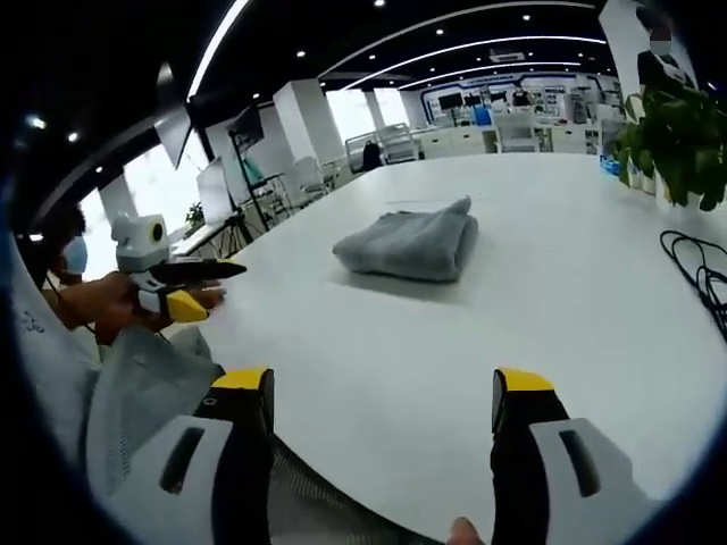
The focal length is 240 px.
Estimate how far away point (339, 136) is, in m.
4.657
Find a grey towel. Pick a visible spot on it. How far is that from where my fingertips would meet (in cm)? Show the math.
Where the fingertips would meet: pixel (395, 363), depth ≈ 12.8 cm
Grey towel: pixel (407, 244), depth ≈ 31.5 cm
Ahead = object depth − fingertip depth = 31.5 − 12.8 = 18.7 cm
Right of the fingertips ≈ 3.0 cm
Down from the fingertips ≈ -8.3 cm
Distance = √(ahead² + right² + down²) = √(18.7² + 3.0² + (-8.3)²) = 20.7 cm
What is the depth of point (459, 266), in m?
0.318
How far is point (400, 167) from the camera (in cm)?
113.2
